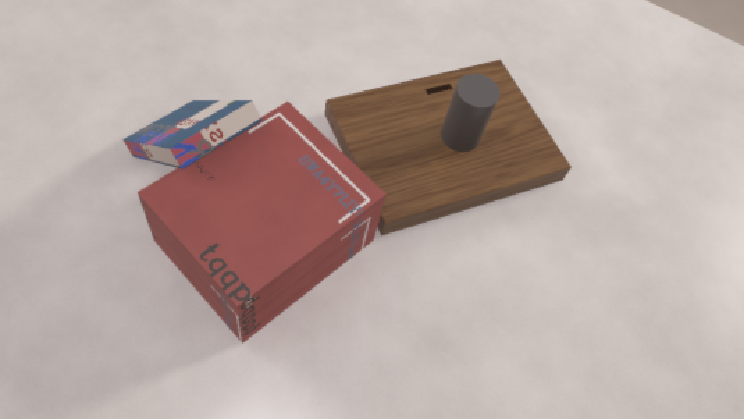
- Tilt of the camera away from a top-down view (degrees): 32
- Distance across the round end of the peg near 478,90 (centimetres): 2.3
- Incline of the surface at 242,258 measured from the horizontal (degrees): 0
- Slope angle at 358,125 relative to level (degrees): 0
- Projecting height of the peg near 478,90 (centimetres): 3.9
